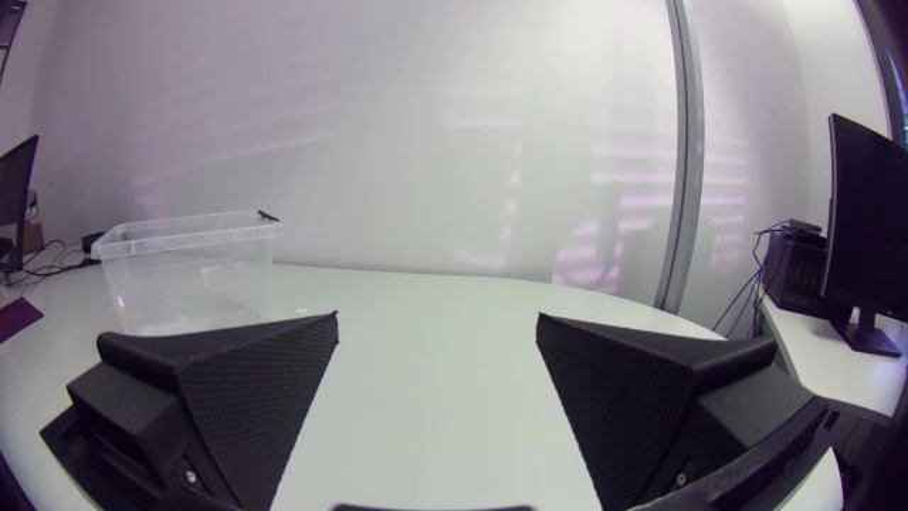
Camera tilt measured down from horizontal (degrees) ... 15
